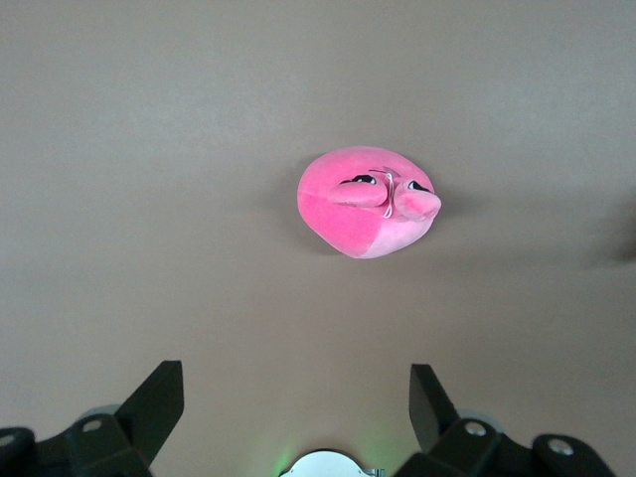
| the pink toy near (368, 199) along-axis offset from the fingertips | 250 mm |
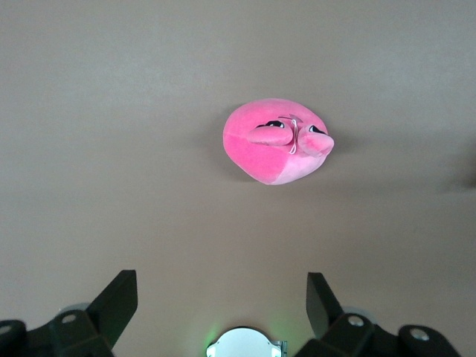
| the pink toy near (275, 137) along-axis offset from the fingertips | 238 mm |
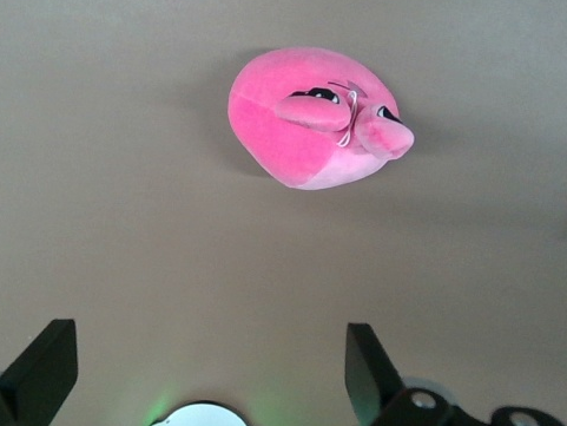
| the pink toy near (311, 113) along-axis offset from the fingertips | 222 mm |
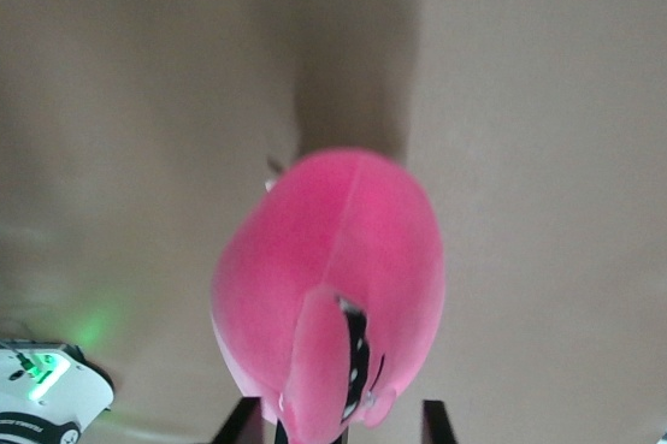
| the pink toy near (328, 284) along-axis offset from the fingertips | 90 mm |
